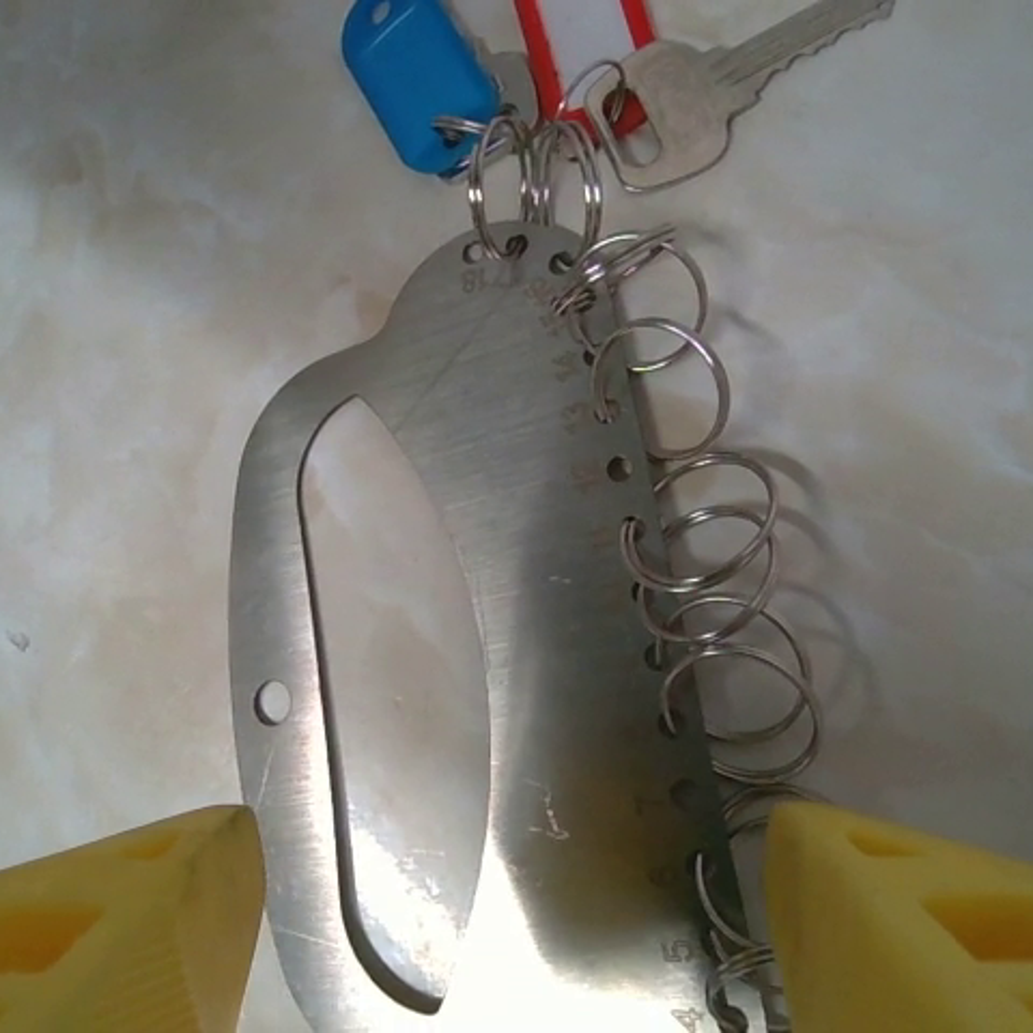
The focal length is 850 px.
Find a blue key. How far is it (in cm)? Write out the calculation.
Location: (409, 59)
Opposite edges: (370, 106), (469, 46)
Span in the image = sqrt((469 - 370)^2 + (106 - 46)^2) = 116 px
Real span: about 2.2 cm
Depth = focal length * real span / span in the image = 850 * 2.2 / 116 = 16.1 cm
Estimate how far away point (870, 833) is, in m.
0.081
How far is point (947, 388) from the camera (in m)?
0.124
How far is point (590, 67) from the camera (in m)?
0.151
